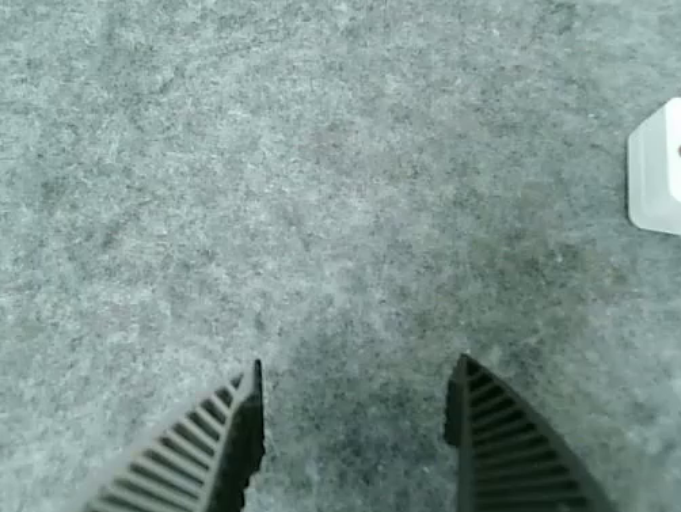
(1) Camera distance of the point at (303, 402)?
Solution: roughly 6.0 in
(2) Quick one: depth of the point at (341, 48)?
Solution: roughly 7.2 in
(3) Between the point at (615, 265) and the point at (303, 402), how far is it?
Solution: roughly 3.5 in
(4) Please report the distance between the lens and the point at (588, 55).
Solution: roughly 7.3 in
